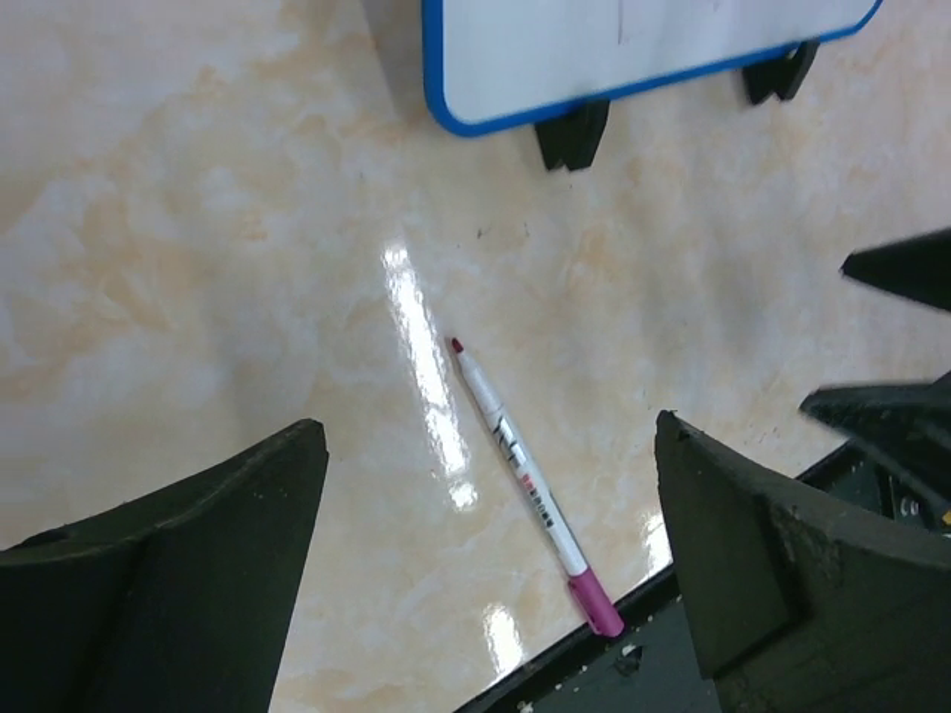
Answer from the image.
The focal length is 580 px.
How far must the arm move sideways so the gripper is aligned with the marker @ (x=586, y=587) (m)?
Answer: 0.048 metres to the right
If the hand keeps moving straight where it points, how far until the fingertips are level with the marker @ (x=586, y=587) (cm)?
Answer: Approximately 1.3 centimetres
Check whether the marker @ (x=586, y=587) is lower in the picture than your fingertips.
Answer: Yes
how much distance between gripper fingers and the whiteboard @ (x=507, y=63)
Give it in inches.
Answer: Approximately 5.4 inches
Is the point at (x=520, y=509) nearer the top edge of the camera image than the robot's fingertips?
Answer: No
